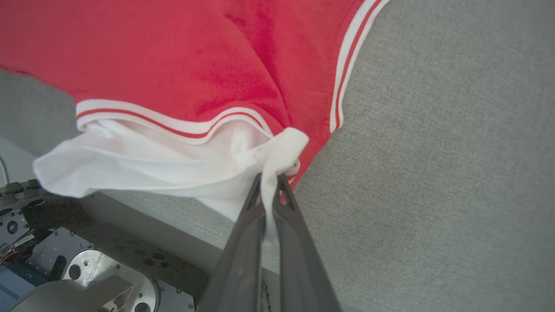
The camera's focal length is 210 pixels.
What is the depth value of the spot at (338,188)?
The scene depth at the spot at (338,188) is 163 mm.
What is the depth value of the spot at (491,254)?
The scene depth at the spot at (491,254) is 156 mm.
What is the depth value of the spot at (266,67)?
The scene depth at the spot at (266,67) is 151 mm.
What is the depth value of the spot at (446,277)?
The scene depth at the spot at (446,277) is 159 mm.
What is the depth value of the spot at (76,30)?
The scene depth at the spot at (76,30) is 156 mm.
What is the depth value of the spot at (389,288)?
The scene depth at the spot at (389,288) is 163 mm.
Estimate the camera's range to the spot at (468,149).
Along the camera's viewing axis, the spot at (468,149) is 157 mm out.
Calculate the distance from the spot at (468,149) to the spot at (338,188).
The segment joining the spot at (468,149) and the spot at (338,188) has a length of 103 mm.
